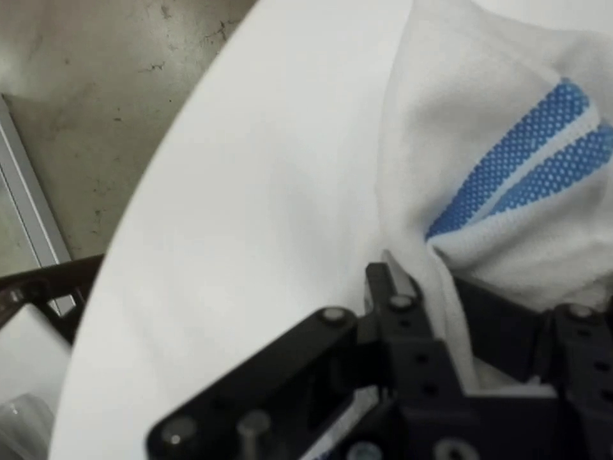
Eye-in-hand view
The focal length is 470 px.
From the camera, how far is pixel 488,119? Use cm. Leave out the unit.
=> 14
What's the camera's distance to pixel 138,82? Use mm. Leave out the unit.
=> 1218
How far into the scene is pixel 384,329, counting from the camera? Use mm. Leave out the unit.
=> 113
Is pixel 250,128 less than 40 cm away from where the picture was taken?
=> yes
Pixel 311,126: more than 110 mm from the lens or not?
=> yes
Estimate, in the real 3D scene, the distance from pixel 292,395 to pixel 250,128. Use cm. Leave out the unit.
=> 14
